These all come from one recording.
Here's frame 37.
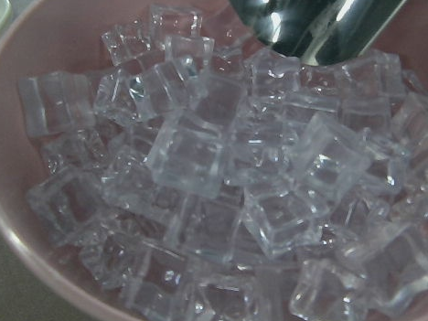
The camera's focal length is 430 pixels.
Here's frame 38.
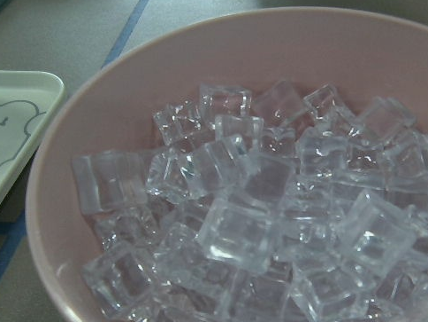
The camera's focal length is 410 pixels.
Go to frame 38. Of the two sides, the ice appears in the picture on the left.
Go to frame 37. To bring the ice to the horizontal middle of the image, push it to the right.
